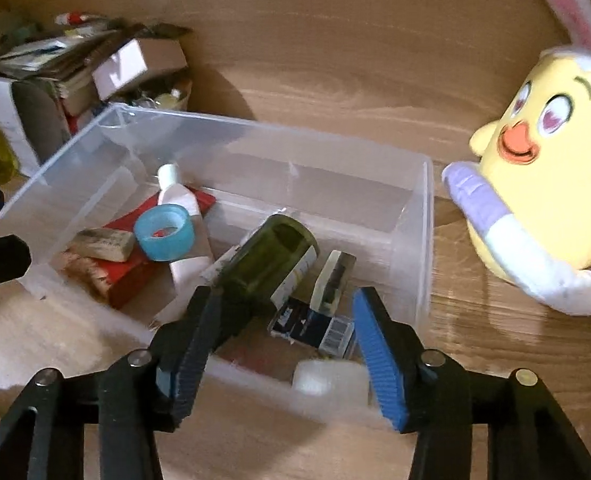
lens-to-point (561, 235) distance (mm): 141
point (71, 144) distance from viewpoint (mm): 200
point (165, 477) camera depth (mm): 139
